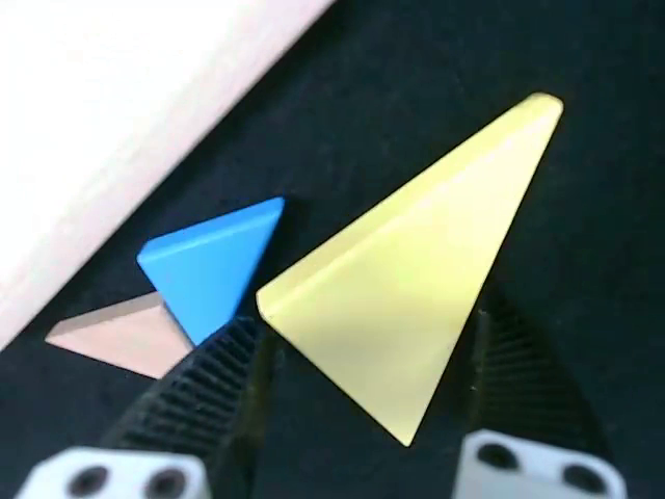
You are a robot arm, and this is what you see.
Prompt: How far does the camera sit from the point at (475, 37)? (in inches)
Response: 3.3in

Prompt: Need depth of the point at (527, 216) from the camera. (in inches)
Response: 4.0in

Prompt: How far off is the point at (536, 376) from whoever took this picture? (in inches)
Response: 3.6in

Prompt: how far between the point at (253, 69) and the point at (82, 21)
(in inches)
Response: 1.2in

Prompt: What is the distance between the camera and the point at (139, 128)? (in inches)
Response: 3.6in

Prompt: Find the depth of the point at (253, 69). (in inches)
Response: 3.3in

